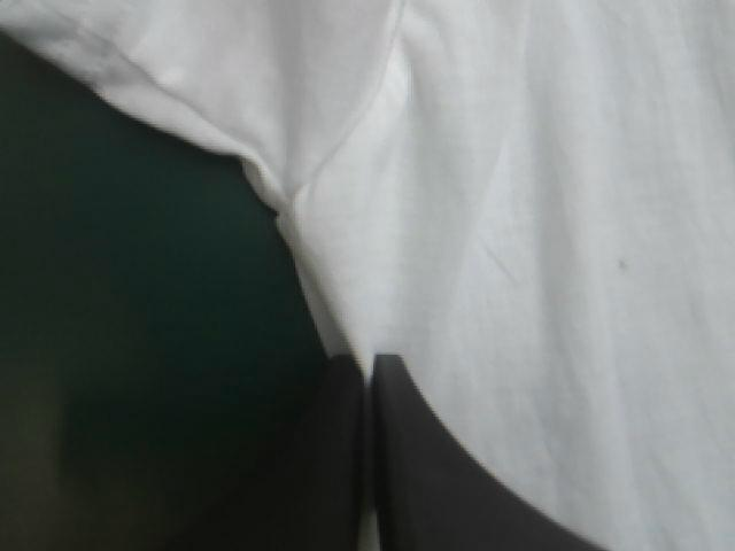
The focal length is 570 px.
Could you figure out which of pixel (373,392) and the T-shirt at (528,230) is farther away? Answer in a sentence. Answer: Of the pair pixel (373,392) and the T-shirt at (528,230), the one farther out is the T-shirt at (528,230).
distance camera pixel (373,414)
(in millimetres) Answer in a sentence. Answer: Pixel (373,414) is at a depth of 101 millimeters.
Pixel (346,503) vs pixel (133,188): is the first one farther from the camera? Write 1 for yes and 0 for no. Answer: 0
Say which is nearer to the lens: pixel (280,512) or pixel (52,23). Answer in a sentence. Answer: Of pixel (280,512) and pixel (52,23), the one in front from the camera's view is pixel (280,512).
Pixel (55,470) is how far from the camera (millimetres)? Answer in a sentence. Answer: The camera is separated from pixel (55,470) by 117 millimeters.
Tell me the distance between pixel (373,392) and the T-shirt at (528,230). (in millimetres) Answer in a sentence. Answer: The estimated distance from the T-shirt at (528,230) to pixel (373,392) is 59 millimeters.
Can you estimate how far pixel (55,470) is from pixel (52,23) (millimetres)? Answer in a sentence. Answer: Between pixel (52,23) and pixel (55,470), the distance is 89 millimeters.
